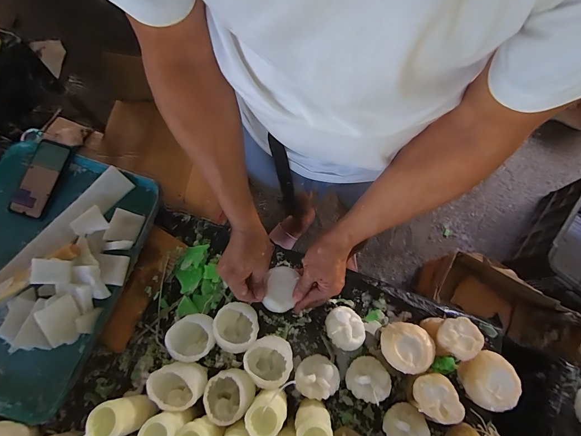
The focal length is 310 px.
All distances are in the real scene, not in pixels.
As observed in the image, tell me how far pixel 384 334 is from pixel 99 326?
1.661ft

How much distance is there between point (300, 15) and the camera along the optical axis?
195mm

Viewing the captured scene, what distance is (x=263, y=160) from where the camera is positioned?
0.57 metres

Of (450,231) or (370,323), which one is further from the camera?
(450,231)

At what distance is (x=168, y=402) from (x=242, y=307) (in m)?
0.18

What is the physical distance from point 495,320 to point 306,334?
367 mm

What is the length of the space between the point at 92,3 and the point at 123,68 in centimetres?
100.9

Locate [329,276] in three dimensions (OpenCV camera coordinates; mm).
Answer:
(61, 91, 483)

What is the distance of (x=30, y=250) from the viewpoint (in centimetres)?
60.6

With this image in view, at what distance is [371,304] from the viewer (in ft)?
1.89

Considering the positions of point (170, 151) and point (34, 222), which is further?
point (170, 151)

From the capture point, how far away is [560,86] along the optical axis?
0.732 feet

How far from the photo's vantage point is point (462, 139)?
336 millimetres

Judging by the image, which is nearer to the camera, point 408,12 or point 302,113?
point 408,12

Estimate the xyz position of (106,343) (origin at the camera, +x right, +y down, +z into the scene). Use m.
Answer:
(-0.332, 0.228, 0.584)

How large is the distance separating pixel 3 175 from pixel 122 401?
546 mm

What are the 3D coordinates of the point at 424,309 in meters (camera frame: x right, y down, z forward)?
(0.251, 0.171, 0.568)

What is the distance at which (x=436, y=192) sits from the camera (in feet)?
1.21

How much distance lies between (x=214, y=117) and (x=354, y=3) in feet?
0.82

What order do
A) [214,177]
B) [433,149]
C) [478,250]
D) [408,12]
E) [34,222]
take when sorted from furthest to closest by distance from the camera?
[478,250], [34,222], [214,177], [433,149], [408,12]

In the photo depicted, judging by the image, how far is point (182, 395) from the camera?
0.52m

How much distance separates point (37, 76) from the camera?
2.588ft

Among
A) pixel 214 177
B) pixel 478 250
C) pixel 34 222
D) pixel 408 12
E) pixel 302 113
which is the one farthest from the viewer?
pixel 478 250
